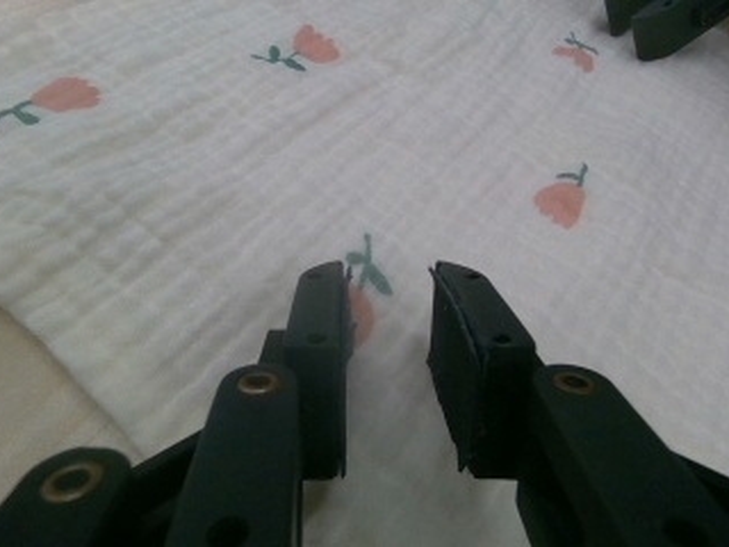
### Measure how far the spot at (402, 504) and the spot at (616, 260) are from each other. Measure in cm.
9.8

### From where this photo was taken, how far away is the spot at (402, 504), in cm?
10.0

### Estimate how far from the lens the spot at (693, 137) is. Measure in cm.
19.5

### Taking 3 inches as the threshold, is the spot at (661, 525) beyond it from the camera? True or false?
False.

